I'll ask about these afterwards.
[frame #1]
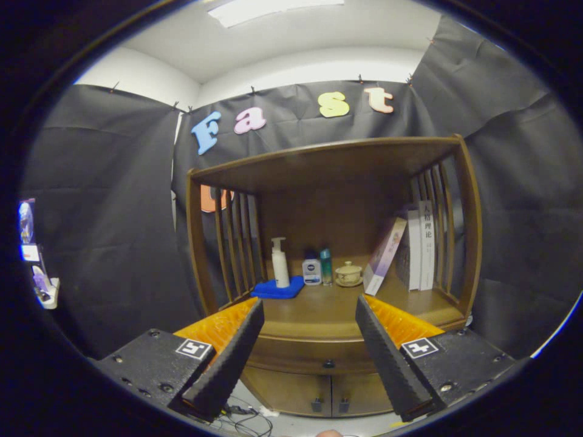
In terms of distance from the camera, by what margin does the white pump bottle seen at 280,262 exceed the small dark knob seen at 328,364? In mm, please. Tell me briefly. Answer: That's about 332 millimetres.
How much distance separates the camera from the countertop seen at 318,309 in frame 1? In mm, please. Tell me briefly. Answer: The depth is 436 millimetres.
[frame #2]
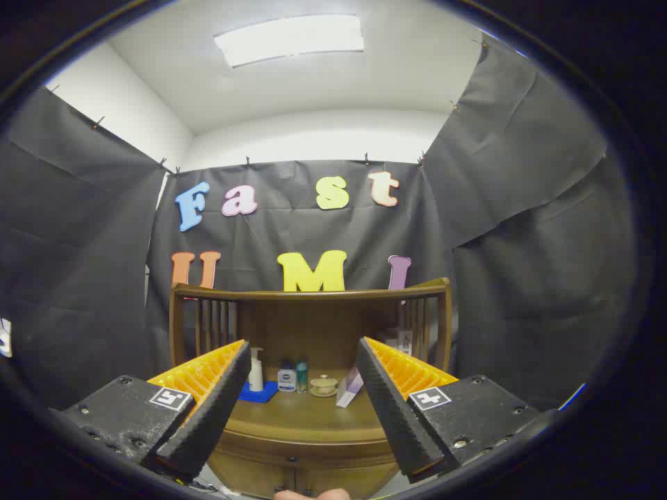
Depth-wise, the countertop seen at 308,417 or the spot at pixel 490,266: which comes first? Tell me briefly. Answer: The countertop seen at 308,417 is closer.
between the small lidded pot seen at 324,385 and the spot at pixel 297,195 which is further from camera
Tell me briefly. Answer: That would be the spot at pixel 297,195.
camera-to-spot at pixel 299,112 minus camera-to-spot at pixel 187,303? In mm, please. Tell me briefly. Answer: By about 964 millimetres.
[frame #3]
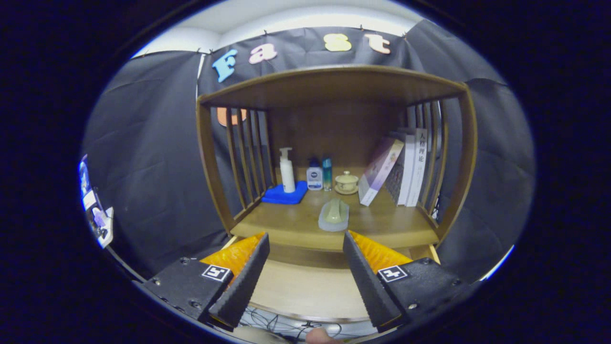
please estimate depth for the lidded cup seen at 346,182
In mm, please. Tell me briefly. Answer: That's 530 millimetres.
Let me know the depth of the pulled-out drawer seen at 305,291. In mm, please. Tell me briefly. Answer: Depth: 289 millimetres.
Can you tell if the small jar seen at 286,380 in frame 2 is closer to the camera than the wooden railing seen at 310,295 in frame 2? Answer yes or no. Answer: No.
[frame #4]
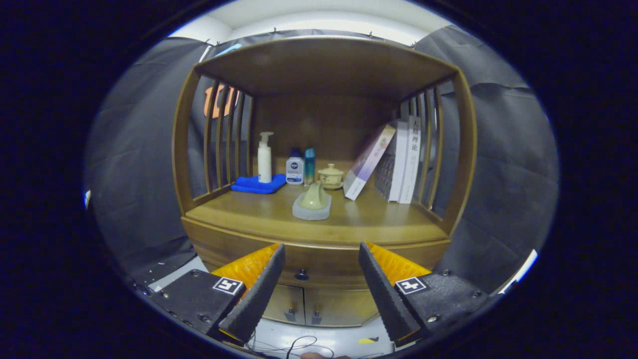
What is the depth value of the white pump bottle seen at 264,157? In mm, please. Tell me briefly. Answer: I'd estimate 489 millimetres.
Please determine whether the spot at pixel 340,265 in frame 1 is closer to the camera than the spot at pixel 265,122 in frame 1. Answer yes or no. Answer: Yes.
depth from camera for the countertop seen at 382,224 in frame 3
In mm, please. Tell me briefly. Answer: Approximately 363 millimetres.
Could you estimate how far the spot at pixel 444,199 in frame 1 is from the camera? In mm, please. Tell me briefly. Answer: Roughly 340 millimetres.
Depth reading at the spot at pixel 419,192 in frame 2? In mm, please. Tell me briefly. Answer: Somewhere near 1261 millimetres.
